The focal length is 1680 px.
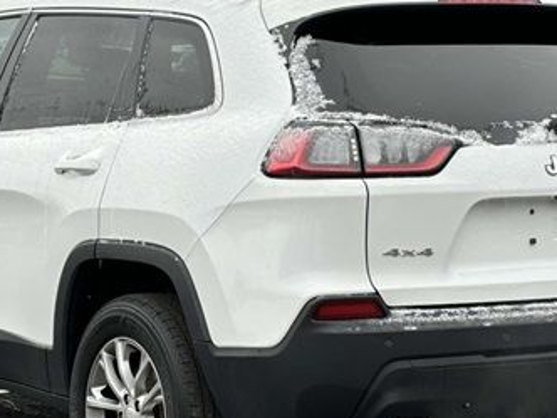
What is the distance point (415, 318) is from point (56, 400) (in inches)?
59.9

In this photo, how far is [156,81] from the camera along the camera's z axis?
5.50 meters

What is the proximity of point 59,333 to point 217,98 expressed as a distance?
1.03 m

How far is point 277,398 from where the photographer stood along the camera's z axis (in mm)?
4805

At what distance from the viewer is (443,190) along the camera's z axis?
489 cm

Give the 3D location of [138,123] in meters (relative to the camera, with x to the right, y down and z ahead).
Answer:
(-0.46, -0.28, 5.45)

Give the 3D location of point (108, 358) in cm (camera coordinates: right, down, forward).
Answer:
(-55, 48, 539)

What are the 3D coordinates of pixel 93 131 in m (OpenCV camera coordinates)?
(-0.62, -0.26, 5.60)

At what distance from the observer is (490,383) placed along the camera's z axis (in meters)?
4.87

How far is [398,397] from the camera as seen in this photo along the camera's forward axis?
478 cm

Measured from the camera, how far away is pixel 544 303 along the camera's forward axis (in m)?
5.05

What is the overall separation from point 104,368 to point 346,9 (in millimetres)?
1391

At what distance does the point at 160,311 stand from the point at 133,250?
210 mm

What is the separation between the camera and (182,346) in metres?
5.09

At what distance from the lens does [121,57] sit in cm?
569

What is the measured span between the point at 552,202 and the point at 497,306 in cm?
39

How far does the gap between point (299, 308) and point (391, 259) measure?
31 cm

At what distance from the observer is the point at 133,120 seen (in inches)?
216
